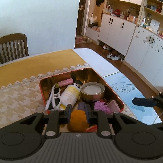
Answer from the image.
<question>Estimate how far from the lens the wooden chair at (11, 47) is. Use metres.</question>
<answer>0.821 metres.</answer>
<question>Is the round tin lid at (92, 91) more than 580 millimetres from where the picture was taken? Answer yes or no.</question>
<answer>No.</answer>
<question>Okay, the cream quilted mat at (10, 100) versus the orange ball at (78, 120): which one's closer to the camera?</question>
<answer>The orange ball.</answer>
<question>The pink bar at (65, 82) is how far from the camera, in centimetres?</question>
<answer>29.9 centimetres.</answer>
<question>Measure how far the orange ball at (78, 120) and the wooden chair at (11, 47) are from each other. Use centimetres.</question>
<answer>113.1 centimetres.</answer>
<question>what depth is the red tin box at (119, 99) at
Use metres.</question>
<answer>0.242 metres.</answer>
